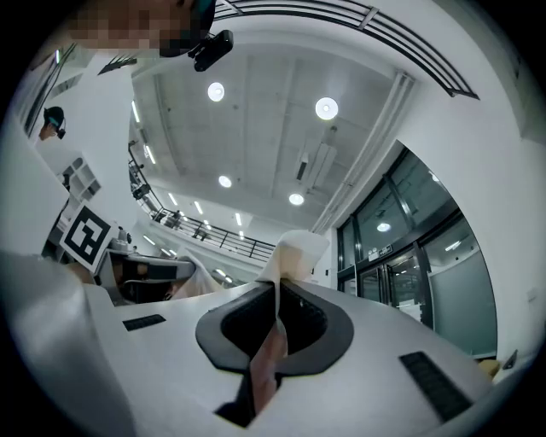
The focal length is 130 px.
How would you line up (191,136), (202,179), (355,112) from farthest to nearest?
(202,179), (191,136), (355,112)

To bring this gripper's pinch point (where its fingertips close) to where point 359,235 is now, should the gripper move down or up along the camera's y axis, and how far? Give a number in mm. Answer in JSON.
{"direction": "down", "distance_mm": 437}

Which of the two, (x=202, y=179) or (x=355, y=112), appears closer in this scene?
(x=355, y=112)

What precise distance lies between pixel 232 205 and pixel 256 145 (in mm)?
2822

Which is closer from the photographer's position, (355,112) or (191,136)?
(355,112)

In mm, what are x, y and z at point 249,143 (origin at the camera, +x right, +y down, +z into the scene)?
(-1103, -2685, 4214)

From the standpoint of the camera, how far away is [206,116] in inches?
139.08

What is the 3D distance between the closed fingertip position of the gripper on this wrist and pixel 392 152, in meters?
3.69

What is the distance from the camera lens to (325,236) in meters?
4.89

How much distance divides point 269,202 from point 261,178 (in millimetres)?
1203

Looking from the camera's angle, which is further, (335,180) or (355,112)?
(335,180)

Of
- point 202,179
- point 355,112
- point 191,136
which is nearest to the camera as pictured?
point 355,112

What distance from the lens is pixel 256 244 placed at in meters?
4.99

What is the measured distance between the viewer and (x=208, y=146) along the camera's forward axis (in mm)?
4474

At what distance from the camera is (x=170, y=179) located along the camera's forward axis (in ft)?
19.19

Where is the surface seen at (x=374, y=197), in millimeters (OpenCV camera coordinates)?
(2593, -563, 3046)

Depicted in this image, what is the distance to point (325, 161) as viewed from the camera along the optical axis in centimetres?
350.7

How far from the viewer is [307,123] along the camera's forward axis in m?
3.33

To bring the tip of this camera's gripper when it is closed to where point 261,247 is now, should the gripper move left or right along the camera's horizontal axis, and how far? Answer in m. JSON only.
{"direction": "left", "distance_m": 0.728}

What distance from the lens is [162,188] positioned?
5.56 m

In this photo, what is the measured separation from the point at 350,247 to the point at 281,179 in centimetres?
362.0

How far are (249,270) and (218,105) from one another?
5757 mm

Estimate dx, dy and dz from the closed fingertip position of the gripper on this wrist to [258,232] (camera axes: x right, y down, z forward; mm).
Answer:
(-927, 563, 5297)

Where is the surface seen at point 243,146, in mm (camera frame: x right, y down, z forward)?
(-1352, -2660, 4321)

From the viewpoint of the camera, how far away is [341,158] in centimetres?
366.3

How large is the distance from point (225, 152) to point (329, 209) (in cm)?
455.8

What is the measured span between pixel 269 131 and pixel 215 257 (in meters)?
4.73
